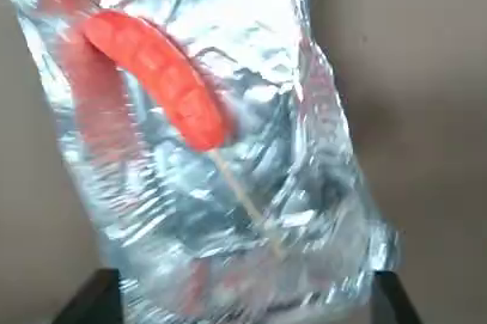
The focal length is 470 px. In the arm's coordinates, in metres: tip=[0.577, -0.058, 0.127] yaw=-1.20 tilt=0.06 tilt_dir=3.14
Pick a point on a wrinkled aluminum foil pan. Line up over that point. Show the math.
Wrinkled aluminum foil pan: pixel (284, 231)
Where the gripper would land: (267, 179)
Error right in the image ≈ 0.010 m
Error up in the image ≈ -0.030 m
Image right, in the arm's axes = (cos(yaw), sin(yaw)) = (cos(-1.20), sin(-1.20)) = (0.362, -0.932)
Image up, in the arm's axes = (-sin(yaw), cos(yaw)) = (0.932, 0.362)
Move = error right × image right + error up × image up = 0.010 × (0.362, -0.932) + (-0.030) × (0.932, 0.362) = (-0.024, -0.020) m
Goal = tip + move = (0.577, -0.058) + (-0.024, -0.020) = (0.553, -0.078) m
Distance to move = √((-0.024)² + (-0.020)²) = 0.031 m
Lined up to begin with (within 0.02 m)? 0.031 ≥ 0.02, so no
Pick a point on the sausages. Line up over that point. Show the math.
Sausages: pixel (158, 75)
Where the gripper would land: (267, 179)
Error right in the image ≈ -0.060 m
Error up in the image ≈ 0.062 m
Image right, in the arm's axes = (cos(yaw), sin(yaw)) = (cos(-1.20), sin(-1.20)) = (0.362, -0.932)
Image up, in the arm's axes = (-sin(yaw), cos(yaw)) = (0.932, 0.362)
Move = error right × image right + error up × image up = -0.060 × (0.362, -0.932) + 0.062 × (0.932, 0.362) = (0.036, 0.078) m
Goal = tip + move = (0.577, -0.058) + (0.036, 0.078) = (0.613, 0.020) m
Distance to move = √(0.036² + 0.078²) = 0.086 m
Lined up to begin with (within 0.02 m)? 0.086 ≥ 0.02, so no
